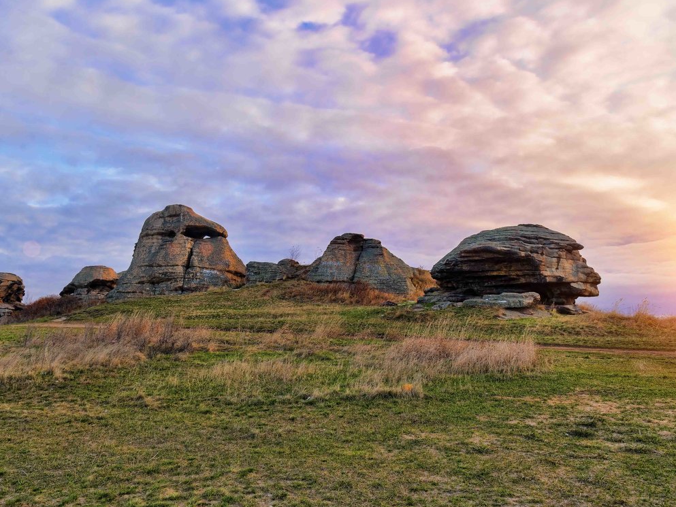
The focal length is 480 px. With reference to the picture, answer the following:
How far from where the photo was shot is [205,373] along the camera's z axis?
1051cm

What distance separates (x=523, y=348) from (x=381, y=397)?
477 cm

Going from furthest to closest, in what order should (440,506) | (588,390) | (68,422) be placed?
(588,390), (68,422), (440,506)

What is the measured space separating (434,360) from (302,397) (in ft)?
13.5

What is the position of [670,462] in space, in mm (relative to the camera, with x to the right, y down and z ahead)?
(3670, 2310, 5475)

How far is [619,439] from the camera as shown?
6.37 m

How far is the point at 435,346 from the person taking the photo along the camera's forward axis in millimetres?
12588

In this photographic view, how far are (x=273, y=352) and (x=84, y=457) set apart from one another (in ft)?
25.3

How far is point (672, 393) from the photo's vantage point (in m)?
8.95

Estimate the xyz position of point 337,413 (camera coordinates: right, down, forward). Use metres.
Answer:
(-0.02, 2.60, 7.85)

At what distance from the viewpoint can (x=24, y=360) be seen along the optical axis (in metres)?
10.9

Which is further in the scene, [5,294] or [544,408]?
[5,294]

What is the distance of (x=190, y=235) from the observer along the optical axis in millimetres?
36332

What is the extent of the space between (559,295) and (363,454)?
69.5 ft

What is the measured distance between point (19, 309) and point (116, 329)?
24.3 m

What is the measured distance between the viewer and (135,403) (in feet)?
27.8

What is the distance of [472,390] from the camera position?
30.8 feet

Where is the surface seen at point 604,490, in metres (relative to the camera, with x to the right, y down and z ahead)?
(2.57, 2.28, 4.76)

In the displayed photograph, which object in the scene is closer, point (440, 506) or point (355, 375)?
point (440, 506)

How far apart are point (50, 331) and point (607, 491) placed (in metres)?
19.3

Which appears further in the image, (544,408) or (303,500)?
(544,408)

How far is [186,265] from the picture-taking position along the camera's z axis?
33.7 meters

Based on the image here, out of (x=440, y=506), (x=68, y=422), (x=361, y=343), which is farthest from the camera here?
(x=361, y=343)
